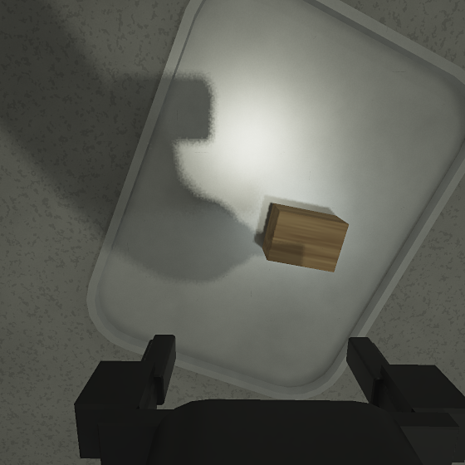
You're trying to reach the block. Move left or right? Right.
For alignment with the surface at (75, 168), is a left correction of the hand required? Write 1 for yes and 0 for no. 1
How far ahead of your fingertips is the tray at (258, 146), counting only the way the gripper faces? 13.0 centimetres.
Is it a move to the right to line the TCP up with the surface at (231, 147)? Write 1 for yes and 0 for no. 0
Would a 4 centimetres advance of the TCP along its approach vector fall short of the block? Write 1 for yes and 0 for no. 1
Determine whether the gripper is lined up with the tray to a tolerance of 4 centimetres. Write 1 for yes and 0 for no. 0
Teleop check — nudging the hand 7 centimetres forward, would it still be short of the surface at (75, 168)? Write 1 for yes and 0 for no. 1
